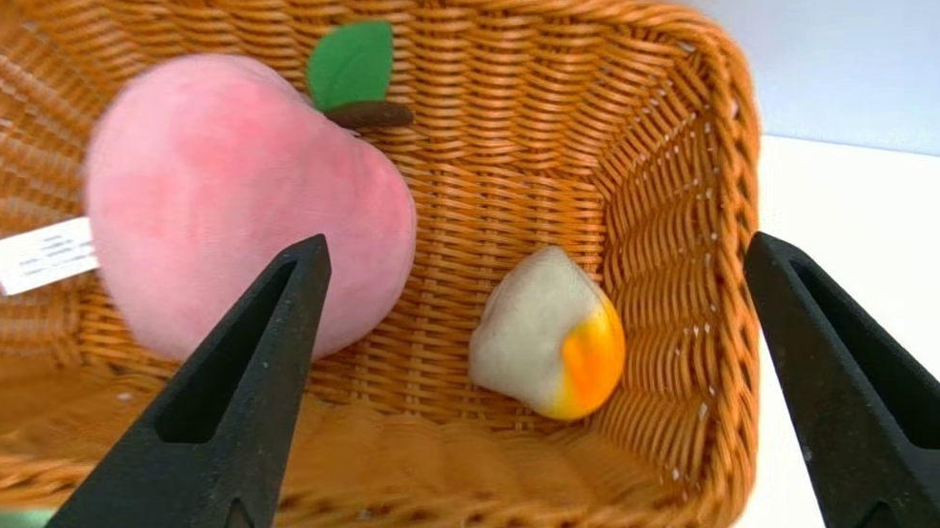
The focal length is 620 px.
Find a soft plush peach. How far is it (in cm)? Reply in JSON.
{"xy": [229, 174], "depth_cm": 18.9}
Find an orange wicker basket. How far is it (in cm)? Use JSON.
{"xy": [580, 141], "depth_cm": 28.0}
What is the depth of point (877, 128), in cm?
31.5
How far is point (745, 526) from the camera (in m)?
0.271
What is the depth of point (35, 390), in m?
0.226
